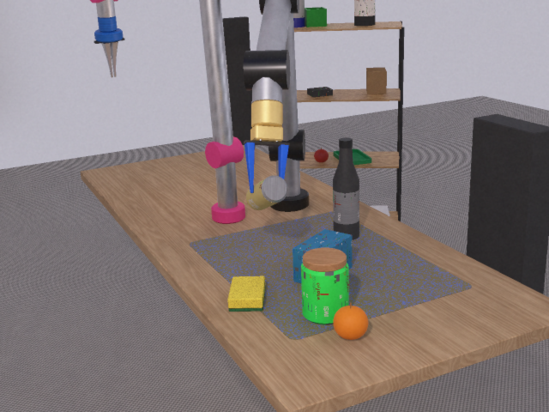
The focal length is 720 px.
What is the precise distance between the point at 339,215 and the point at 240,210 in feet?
0.906

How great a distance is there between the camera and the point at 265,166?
88.69 inches

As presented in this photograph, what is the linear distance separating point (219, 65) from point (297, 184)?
14.77 inches

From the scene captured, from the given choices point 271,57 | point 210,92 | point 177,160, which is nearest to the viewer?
point 271,57

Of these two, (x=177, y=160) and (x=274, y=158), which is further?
(x=177, y=160)

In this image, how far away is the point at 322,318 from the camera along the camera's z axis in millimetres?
1270

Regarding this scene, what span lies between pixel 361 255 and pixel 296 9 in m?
0.581

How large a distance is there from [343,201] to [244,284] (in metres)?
0.351

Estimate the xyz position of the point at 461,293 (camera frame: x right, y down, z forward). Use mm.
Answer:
(357, 168, 1374)

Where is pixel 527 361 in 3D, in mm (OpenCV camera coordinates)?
(948, 584, 2692)

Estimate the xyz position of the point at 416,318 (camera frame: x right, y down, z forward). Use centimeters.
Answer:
(25.5, 20.3, 128.9)

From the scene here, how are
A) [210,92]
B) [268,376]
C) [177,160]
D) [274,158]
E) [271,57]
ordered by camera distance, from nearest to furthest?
1. [268,376]
2. [271,57]
3. [210,92]
4. [274,158]
5. [177,160]

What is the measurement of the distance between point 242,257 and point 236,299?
251 mm

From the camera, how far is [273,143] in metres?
1.450

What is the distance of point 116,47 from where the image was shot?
6.708ft

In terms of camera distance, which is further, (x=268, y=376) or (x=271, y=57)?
(x=271, y=57)

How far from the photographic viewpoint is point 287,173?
1.832 metres

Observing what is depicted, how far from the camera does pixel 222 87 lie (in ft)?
5.552

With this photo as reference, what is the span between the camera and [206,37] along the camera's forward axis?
1.659m

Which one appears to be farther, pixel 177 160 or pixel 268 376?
pixel 177 160

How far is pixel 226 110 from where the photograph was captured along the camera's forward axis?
5.610ft

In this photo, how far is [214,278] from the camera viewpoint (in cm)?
148.5

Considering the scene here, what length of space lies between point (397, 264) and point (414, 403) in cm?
113.6
